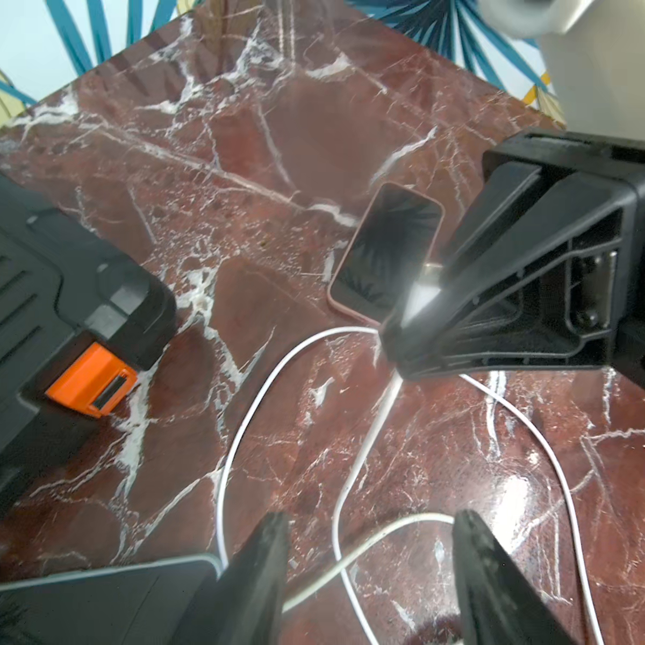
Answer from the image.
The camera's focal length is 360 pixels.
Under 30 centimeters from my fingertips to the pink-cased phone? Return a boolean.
True
